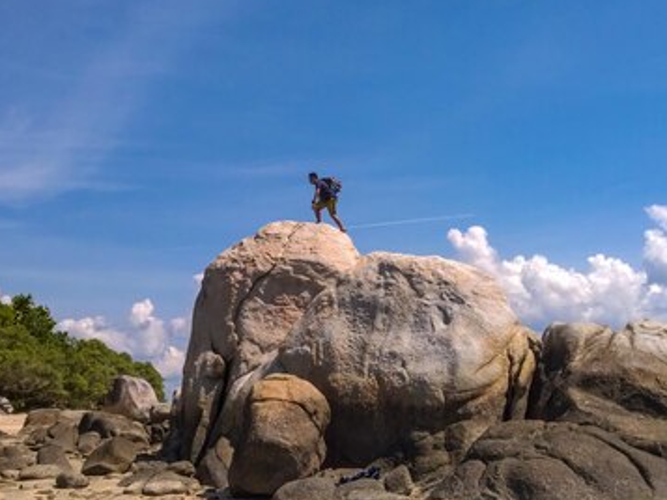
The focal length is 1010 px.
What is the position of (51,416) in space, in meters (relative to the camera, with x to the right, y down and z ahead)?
(-8.99, 5.34, 32.04)

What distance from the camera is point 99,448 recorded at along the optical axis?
21.1 metres

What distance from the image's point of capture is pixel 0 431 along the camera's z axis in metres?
28.9

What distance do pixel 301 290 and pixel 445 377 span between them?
488cm

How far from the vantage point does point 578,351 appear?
17.4 metres

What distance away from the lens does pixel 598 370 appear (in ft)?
53.7

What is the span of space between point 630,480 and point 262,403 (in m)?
6.19

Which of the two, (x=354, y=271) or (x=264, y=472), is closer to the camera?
(x=264, y=472)

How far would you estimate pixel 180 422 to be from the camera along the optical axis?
21764 mm

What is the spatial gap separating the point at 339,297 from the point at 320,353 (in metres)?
1.24

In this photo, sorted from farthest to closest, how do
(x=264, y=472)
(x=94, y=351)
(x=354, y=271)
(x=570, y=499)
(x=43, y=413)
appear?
(x=94, y=351) > (x=43, y=413) > (x=354, y=271) > (x=264, y=472) > (x=570, y=499)

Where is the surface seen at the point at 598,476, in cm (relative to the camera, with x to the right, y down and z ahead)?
(360, 308, 1365)

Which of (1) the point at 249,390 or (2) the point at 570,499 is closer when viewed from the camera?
(2) the point at 570,499

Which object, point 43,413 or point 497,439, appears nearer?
point 497,439

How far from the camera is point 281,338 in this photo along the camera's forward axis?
20718 mm

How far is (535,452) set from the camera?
46.8 feet

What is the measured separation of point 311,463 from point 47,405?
33.7m

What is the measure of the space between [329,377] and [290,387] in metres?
0.80

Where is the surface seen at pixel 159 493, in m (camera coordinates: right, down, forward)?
(-3.02, 4.24, 17.42)

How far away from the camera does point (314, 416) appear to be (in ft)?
56.6

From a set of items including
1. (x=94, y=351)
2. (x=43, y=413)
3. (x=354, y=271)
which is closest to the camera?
(x=354, y=271)

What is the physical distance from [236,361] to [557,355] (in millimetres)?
6627

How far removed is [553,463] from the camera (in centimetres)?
1390
